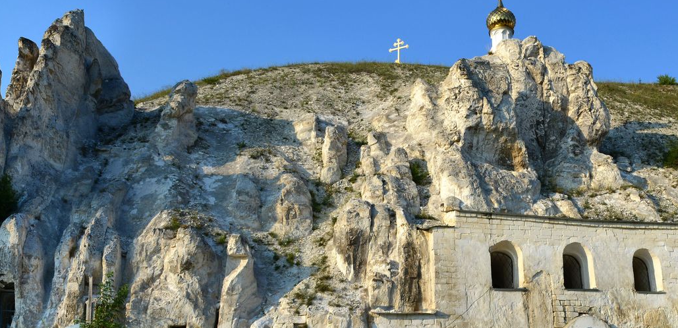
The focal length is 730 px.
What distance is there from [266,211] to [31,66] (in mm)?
10279

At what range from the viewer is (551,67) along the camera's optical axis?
2954 cm

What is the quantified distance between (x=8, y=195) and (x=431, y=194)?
13164 mm

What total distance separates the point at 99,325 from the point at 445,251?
9433mm

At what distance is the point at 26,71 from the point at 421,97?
1430cm

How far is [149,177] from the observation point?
23.9 meters

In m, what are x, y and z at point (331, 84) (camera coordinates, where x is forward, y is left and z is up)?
(35.77, 0.40, 3.86)

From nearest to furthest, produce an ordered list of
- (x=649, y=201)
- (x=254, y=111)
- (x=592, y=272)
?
(x=592, y=272) < (x=649, y=201) < (x=254, y=111)

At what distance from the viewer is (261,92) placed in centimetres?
3316

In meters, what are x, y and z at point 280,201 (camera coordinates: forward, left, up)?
(23.12, 1.87, -1.21)

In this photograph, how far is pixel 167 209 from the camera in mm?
22087

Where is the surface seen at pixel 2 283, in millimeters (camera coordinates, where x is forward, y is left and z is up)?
(19704, 9282, -3298)

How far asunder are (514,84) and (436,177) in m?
6.28

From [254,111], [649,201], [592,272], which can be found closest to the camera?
[592,272]

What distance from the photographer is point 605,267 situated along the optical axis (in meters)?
21.3

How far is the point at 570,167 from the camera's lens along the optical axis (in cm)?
2681

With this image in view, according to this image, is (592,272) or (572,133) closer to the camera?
(592,272)

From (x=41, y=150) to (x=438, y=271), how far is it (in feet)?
43.3

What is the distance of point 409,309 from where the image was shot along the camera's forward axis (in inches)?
777

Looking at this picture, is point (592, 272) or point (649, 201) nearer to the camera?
point (592, 272)

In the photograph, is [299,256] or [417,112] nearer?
[299,256]

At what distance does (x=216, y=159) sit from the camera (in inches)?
1026

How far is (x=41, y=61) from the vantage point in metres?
24.5
